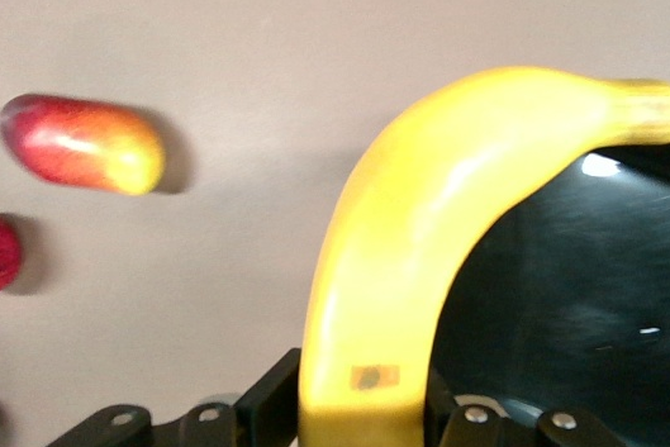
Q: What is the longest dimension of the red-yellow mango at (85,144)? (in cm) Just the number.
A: 11.3
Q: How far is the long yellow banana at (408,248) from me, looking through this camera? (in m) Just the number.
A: 0.120
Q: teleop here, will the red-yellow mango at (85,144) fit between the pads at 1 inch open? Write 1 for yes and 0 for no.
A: 0
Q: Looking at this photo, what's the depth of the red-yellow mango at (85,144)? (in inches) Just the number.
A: 12.9
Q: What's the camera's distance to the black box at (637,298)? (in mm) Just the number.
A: 333
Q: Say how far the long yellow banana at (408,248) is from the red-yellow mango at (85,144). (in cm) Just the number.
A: 29.9
